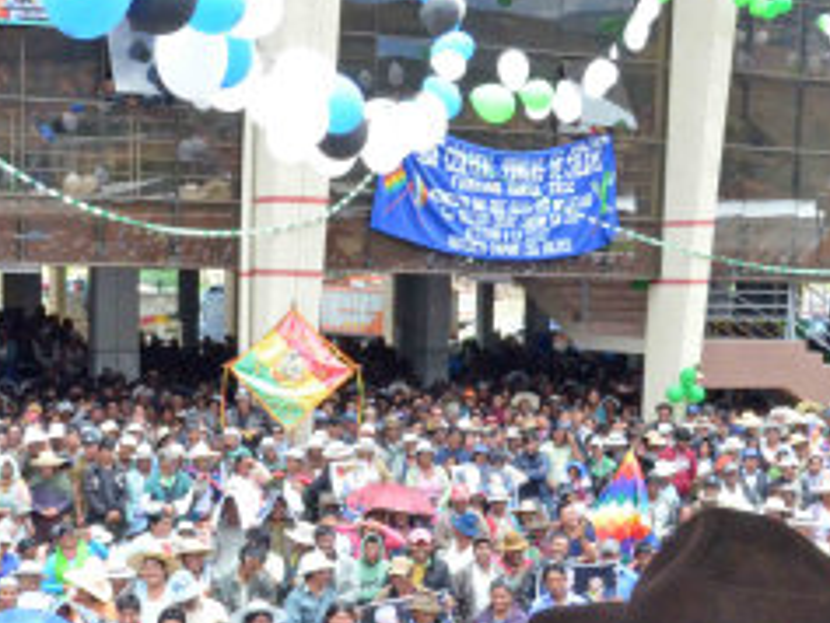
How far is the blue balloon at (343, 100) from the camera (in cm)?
639.3
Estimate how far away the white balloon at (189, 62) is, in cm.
589.1
